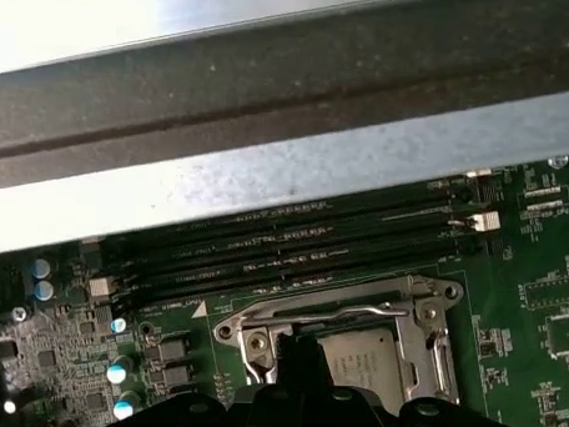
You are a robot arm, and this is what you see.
Estimate how far the cpu at 364,362 lies from the case wall at 276,85 in the physical scene. Report lengths in cm. Roughly is fine. My estimate is 17 centimeters.
How far away does the surface at 247,154 sit from the point where this was shot (cm)? Roughly is fine. About 5 centimeters from the camera.
Is the surface at 362,121 further away from the camera than the cpu at 364,362? (yes/no) no
